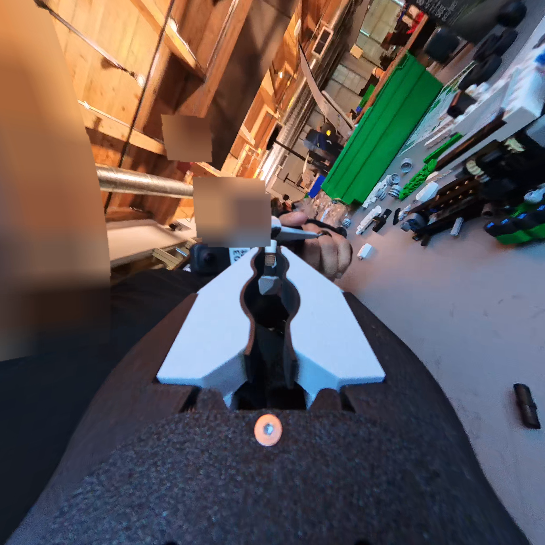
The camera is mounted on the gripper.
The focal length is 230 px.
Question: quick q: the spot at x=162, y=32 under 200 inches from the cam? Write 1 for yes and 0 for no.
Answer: 1

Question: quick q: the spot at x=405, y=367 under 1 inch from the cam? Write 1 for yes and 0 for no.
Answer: 0

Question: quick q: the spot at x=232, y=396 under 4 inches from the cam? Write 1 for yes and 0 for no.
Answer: 0

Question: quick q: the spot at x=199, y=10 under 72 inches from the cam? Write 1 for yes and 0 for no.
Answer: 0

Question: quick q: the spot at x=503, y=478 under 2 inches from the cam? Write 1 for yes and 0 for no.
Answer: 0

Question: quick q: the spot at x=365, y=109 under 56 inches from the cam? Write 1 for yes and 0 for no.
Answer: 0

